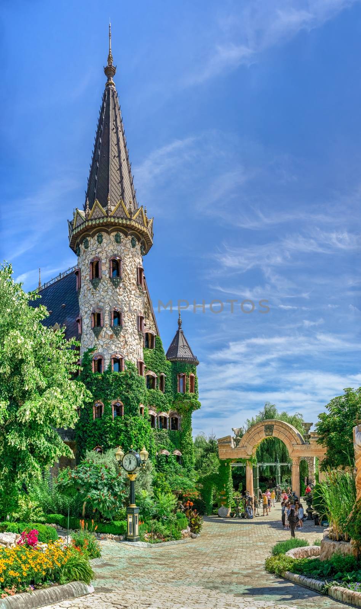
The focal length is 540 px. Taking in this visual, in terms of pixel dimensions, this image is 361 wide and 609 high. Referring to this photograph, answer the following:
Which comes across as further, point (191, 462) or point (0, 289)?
point (191, 462)

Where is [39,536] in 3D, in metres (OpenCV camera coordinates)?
(-4.65, 7.64, 17.61)

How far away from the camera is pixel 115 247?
34.8 meters

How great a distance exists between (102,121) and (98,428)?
74.5 feet

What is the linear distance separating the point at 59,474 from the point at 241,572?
38.8ft

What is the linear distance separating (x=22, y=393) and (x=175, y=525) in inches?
438

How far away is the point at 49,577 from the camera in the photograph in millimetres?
12375

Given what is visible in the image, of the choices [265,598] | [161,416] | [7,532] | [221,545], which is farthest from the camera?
[161,416]

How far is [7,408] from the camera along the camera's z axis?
19781 millimetres

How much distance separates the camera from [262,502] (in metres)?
37.1

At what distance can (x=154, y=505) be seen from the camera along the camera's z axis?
2658cm

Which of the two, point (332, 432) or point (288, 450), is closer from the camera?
point (332, 432)

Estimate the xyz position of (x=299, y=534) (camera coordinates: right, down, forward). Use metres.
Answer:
(5.52, 10.63, 24.78)

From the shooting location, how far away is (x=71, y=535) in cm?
1920

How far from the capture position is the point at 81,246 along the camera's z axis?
120 ft

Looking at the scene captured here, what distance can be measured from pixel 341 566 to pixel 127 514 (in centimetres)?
1220

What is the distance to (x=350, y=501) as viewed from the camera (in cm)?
1457

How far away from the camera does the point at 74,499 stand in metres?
25.1

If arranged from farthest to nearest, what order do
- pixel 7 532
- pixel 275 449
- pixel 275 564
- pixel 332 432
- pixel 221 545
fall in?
1. pixel 275 449
2. pixel 332 432
3. pixel 221 545
4. pixel 7 532
5. pixel 275 564

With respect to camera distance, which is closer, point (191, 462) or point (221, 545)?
point (221, 545)

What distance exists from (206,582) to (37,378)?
31.2 feet

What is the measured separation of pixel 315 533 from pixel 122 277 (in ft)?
61.0

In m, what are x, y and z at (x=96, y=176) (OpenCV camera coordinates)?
(-5.86, -9.02, 37.59)
